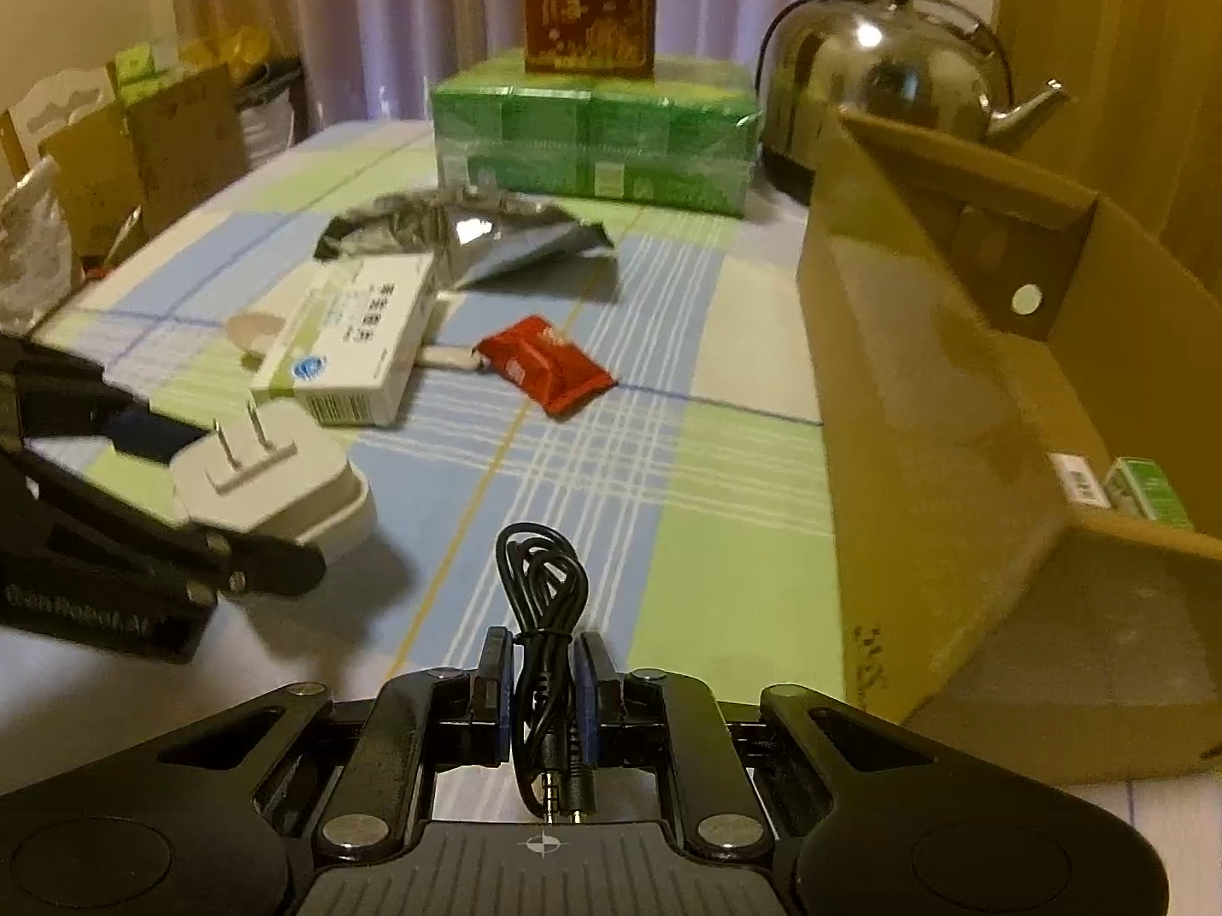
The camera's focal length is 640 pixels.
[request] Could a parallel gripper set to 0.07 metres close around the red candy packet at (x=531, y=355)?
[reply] Yes.
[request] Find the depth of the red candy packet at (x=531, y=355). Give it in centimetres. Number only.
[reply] 31.1
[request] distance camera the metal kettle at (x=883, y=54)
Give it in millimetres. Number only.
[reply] 390
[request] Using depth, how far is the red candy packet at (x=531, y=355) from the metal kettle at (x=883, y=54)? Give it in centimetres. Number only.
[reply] 43.2
